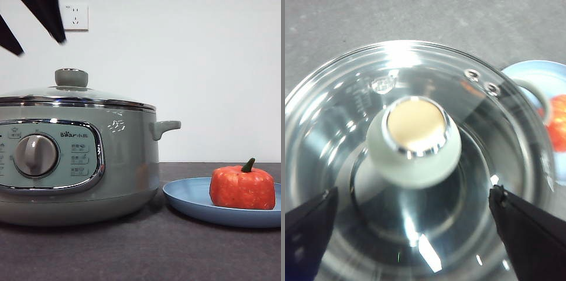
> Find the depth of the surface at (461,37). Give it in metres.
0.480 m
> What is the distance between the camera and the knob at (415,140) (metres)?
0.172 m
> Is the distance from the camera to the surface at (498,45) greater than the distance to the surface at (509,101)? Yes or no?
yes
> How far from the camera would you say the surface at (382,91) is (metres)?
0.290 m
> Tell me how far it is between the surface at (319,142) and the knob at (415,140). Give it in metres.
0.136 m
